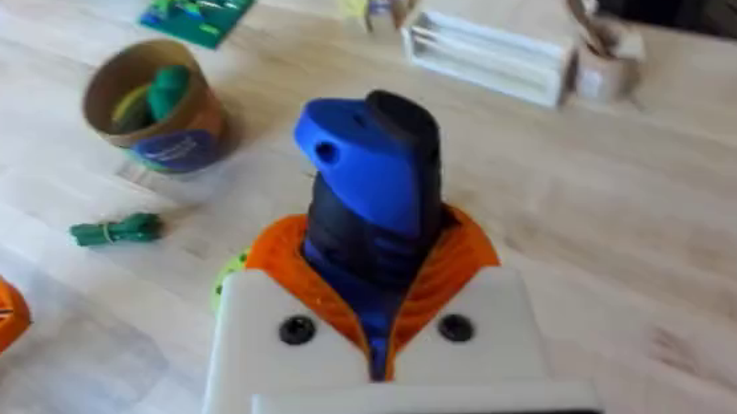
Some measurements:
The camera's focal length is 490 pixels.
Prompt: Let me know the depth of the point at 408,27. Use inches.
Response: It's about 23.5 in away.

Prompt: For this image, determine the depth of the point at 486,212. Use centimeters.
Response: That's 51.3 cm.

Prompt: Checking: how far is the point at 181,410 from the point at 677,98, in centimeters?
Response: I get 61.8 cm.

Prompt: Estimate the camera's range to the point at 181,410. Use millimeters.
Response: Its depth is about 457 mm.

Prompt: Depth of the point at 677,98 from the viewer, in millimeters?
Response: Estimated at 547 mm.

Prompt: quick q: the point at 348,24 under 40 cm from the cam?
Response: No.

